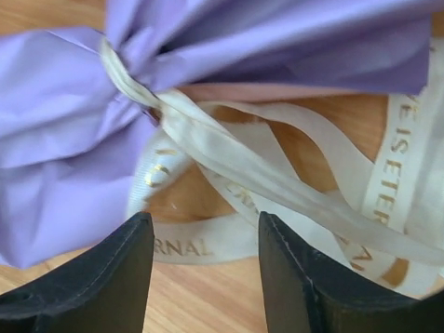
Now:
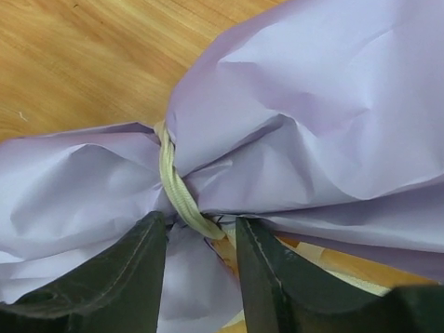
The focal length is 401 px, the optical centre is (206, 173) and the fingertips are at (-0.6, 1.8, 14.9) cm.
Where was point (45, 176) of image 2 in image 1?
[6, 61]
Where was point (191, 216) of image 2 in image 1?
[126, 85]
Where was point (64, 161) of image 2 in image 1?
[20, 47]
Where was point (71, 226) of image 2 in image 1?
[33, 104]
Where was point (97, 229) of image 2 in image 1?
[55, 106]
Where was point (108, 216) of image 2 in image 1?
[63, 94]
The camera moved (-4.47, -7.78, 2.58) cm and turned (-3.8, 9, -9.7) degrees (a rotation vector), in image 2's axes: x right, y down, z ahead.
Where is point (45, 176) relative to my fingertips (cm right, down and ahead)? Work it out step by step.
Match in image 1: (6, 61)
Lens distortion: small
Corrected for the turn = (6, 61) rotated by (3.8, -9, 9.7) degrees = (-58, -23)
Disparity in y = -23 - 176 = -199 px
Pixels from centre = -23 - 173 = -196 px
Depth = (focal length * move down - pixels from centre * move ahead) / disparity = (401 * (-7.78) - (-196) * 2.58) / (-199) = (-3119.78 - (-505.68)) / (-199) = -2614.1 / (-199) = 13.1 cm
Right of the camera = (x - centre x) * depth / focal length = (45 - 206) * 13.1 / 401 = -5.3 cm
Down from the camera = (y - centre y) * depth / focal length = (176 - 173) * 13.1 / 401 = 0.1 cm
Offset = (right, down, depth) - fingertips = (-5.3, 0.1, 13.1) - (-0.6, 1.8, 14.9) = (-4.7, -1.7, -1.8) cm
Between the fingers? no
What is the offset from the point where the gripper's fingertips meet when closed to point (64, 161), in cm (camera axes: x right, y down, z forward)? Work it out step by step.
Match in image 1: (20, 47)
Lens distortion: small
Corrected for the turn = (20, 47) rotated by (3.8, -9, 9.7) degrees = (-39, -35)
Disparity in y = -35 - 161 = -196 px
Pixels from centre = -35 - 173 = -208 px
Depth = (focal length * move down - pixels from centre * move ahead) / disparity = (401 * (-7.78) - (-208) * 2.58) / (-196) = (-3119.78 - (-536.64)) / (-196) = -2583.14 / (-196) = 13.2 cm
Right of the camera = (x - centre x) * depth / focal length = (64 - 206) * 13.2 / 401 = -4.7 cm
Down from the camera = (y - centre y) * depth / focal length = (161 - 173) * 13.2 / 401 = -0.4 cm
Offset = (right, down, depth) - fingertips = (-4.7, -0.4, 13.2) - (-0.6, 1.8, 14.9) = (-4.1, -2.2, -1.7) cm
Between the fingers? no
